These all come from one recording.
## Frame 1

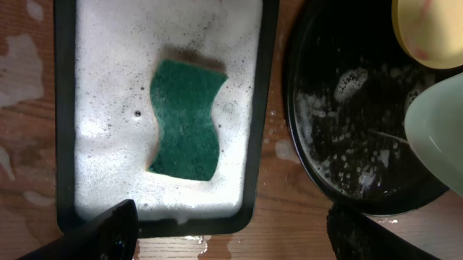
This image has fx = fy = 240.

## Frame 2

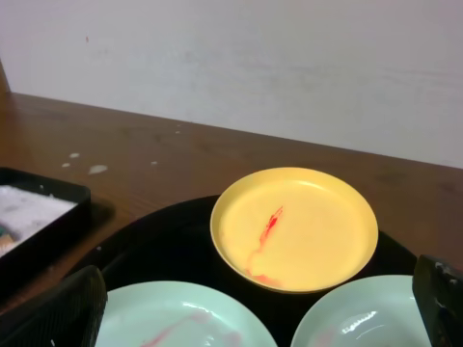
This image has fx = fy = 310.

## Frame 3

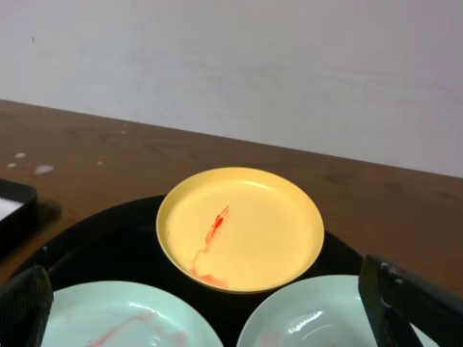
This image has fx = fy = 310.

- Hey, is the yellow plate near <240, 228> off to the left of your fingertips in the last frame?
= no
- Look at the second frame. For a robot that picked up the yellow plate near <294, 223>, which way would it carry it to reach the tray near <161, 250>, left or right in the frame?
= left
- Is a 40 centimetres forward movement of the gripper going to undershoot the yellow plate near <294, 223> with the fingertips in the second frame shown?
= no
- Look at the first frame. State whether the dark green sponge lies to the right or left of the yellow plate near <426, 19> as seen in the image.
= left
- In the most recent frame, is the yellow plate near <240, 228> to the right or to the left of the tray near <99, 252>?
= right
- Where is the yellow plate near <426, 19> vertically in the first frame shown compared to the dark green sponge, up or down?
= up
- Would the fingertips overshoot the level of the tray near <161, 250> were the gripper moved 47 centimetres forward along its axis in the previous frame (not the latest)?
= yes
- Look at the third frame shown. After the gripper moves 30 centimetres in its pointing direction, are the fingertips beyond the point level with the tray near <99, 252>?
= yes
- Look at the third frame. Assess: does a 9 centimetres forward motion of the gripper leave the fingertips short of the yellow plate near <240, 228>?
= yes
